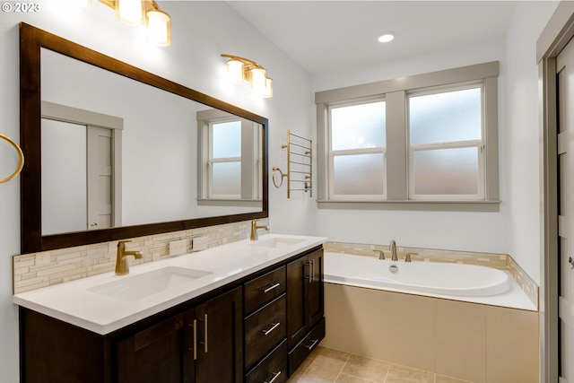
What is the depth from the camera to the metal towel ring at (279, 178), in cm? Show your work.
Edges: (277, 167), (277, 188)
Real span across the line of sight ≈ 19.8 cm
Span in pixels = 188 − 167 = 21 px
Focal length ≈ 310 px
Depth = focal length × real span / span in pixels = 310 × 19.8 / 21 = 292.3 cm
